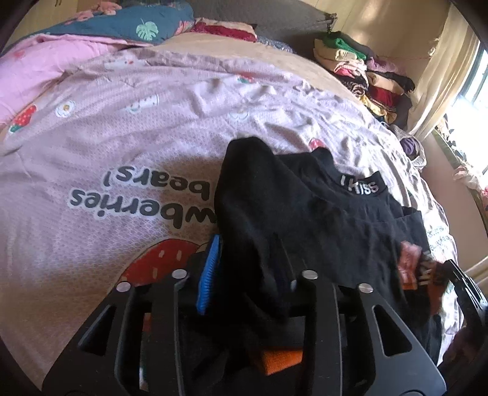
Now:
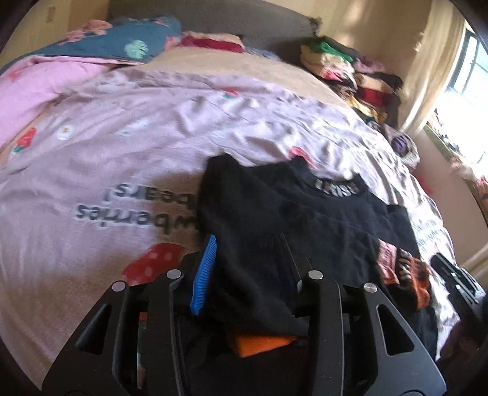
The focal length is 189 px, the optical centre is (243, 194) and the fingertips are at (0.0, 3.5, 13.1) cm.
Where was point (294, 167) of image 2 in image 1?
[319, 159]
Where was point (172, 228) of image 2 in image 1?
[183, 221]
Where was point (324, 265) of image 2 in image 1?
[351, 269]
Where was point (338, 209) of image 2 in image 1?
[361, 208]
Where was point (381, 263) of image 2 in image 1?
[402, 267]
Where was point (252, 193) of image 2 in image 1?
[279, 182]
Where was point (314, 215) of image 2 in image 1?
[342, 213]
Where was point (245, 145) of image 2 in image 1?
[264, 131]
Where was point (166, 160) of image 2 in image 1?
[177, 142]
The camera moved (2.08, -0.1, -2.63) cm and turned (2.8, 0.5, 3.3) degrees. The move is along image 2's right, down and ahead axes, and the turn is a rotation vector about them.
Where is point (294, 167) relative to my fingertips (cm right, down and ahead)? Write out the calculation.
In image 1: (319, 159)
Lens distortion: too large to triangulate
Depth by eye ~ 24.9 cm
Right of the camera ~ 7.0 cm
Down from the camera ~ -3.6 cm
From the fingertips = (right, down, depth) - fingertips = (7.0, -3.6, 24.9) - (0.0, 3.5, 13.1) = (7.0, -7.1, 11.8) cm
If I closed now, would that point be between the fingertips? no
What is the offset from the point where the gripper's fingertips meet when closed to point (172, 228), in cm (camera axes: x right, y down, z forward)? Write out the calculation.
In image 1: (183, 221)
Lens distortion: too large to triangulate
Depth by eye ~ 17.4 cm
Right of the camera ~ -7.0 cm
Down from the camera ~ 3.4 cm
From the fingertips = (right, down, depth) - fingertips = (-7.0, 3.4, 17.4) - (0.0, 3.5, 13.1) = (-7.0, -0.1, 4.3) cm
If I closed now, would that point be between the fingertips? no
